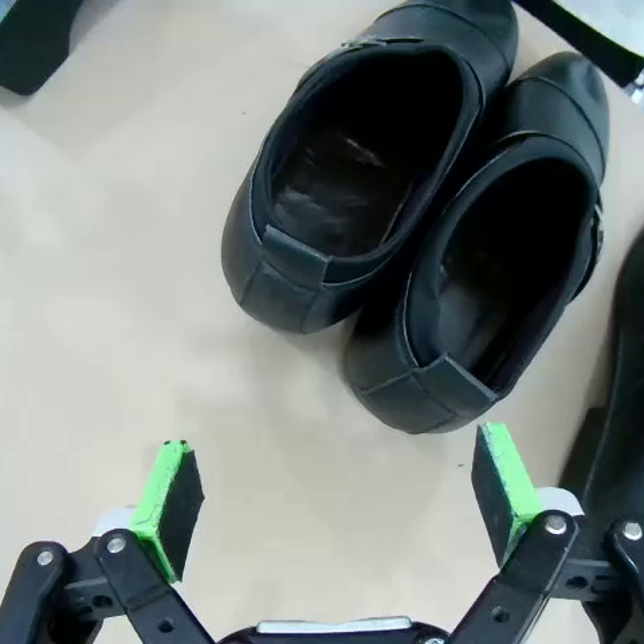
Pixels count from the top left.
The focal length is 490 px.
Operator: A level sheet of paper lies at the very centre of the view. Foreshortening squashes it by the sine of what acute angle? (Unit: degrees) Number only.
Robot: 81
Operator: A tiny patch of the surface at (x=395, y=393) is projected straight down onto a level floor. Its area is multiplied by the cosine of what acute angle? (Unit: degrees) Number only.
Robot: 70
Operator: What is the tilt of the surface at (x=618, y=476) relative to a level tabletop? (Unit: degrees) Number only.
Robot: 88
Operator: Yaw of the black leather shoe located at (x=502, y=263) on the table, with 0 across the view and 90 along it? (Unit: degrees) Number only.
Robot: 54
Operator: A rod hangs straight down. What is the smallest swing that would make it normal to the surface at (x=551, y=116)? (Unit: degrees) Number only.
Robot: 22
